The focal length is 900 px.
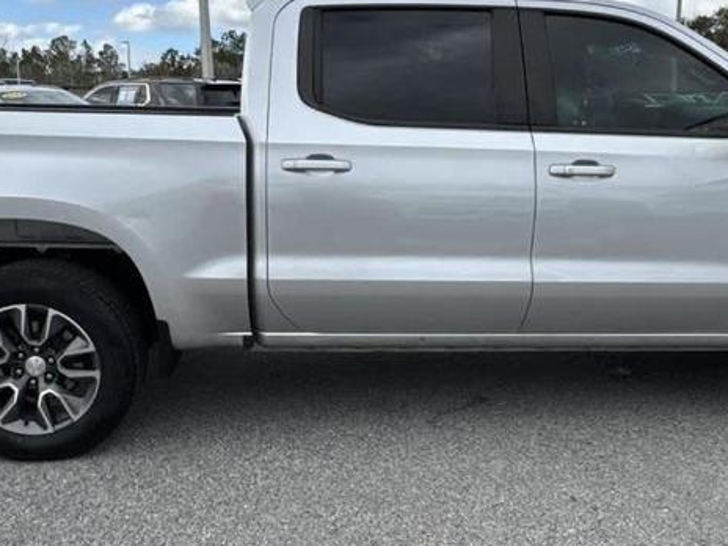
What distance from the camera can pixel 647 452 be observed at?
3818 millimetres

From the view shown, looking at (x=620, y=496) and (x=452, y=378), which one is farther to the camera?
(x=452, y=378)

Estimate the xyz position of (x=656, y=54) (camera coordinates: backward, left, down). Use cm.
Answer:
(-376, -124, -93)

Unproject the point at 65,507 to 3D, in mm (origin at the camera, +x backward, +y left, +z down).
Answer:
(-3443, 1123, 882)

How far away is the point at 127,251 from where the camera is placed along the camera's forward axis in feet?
11.9

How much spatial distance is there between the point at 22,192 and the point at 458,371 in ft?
8.00

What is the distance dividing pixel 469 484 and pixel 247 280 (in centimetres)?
121

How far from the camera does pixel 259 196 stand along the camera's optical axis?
361 cm

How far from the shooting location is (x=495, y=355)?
5.19 meters

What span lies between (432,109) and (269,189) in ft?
2.49

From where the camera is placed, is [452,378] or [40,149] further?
[452,378]

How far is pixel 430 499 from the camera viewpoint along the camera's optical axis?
11.3ft

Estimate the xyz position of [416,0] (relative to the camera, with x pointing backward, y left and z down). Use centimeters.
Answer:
(-383, -23, -117)

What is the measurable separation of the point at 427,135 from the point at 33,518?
2092 mm

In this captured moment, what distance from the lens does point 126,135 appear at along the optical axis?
359cm

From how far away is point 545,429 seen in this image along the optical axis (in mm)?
4081

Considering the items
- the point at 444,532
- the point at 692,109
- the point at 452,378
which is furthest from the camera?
the point at 452,378

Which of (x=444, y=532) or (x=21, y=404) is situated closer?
(x=444, y=532)

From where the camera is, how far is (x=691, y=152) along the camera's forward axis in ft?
12.1

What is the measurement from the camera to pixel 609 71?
377 centimetres

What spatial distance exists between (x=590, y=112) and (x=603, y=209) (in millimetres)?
422

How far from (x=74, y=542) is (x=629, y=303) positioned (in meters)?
2.35

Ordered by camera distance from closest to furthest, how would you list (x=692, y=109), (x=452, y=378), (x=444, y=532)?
(x=444, y=532) < (x=692, y=109) < (x=452, y=378)
